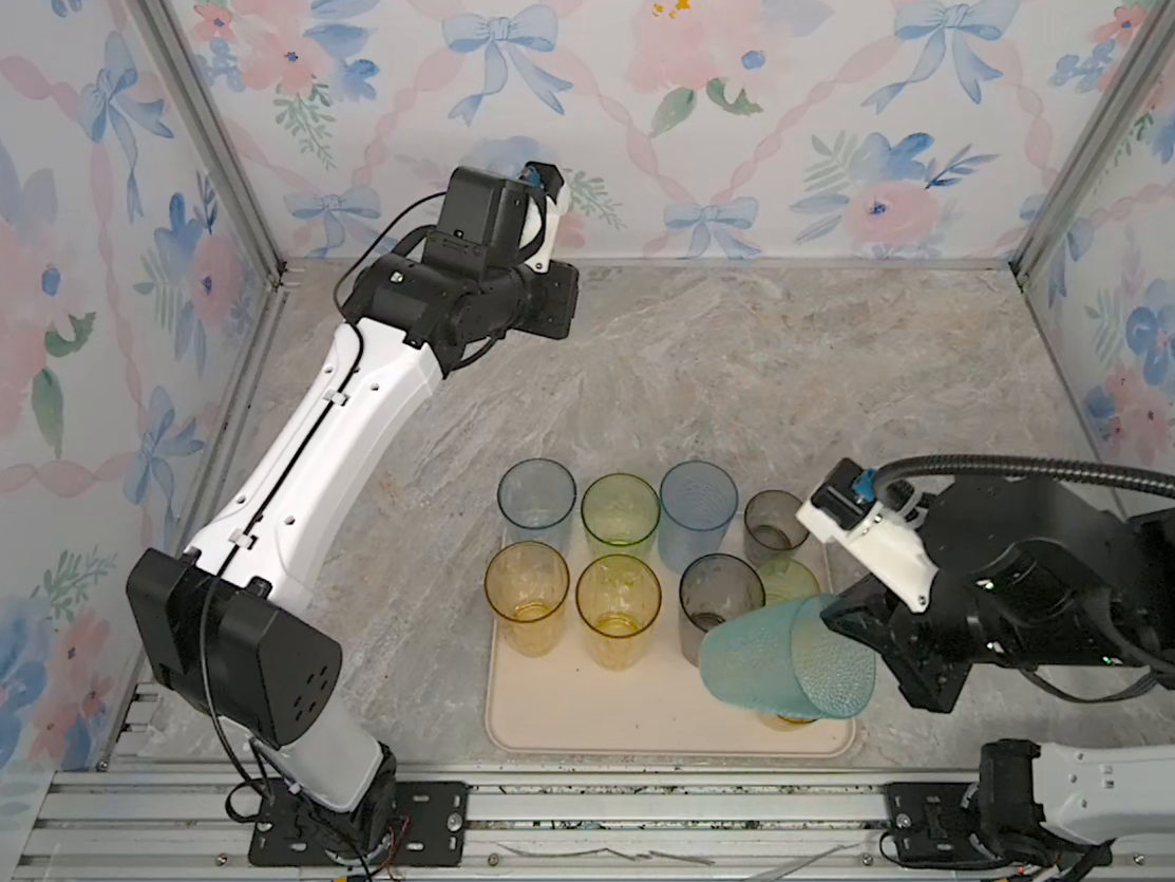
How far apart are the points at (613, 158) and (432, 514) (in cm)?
56.1
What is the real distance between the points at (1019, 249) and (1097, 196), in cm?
15.5
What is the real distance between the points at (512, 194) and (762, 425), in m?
0.591
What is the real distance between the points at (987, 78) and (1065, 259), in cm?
33.3
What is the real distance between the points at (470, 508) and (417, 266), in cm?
49.9
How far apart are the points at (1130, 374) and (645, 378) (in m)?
0.645
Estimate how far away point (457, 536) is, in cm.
95.5
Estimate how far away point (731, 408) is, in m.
1.081
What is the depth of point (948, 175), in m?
1.171
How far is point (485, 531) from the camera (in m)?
0.955
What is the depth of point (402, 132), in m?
1.103
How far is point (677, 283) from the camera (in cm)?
123.1
